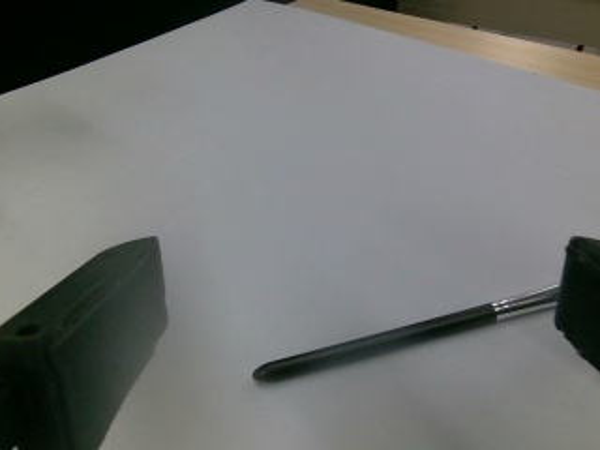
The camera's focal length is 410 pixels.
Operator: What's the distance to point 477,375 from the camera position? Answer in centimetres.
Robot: About 15.1 cm.
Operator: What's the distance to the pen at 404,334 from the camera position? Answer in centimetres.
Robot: About 16.4 cm.
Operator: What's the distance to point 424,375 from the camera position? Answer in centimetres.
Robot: About 15.5 cm.
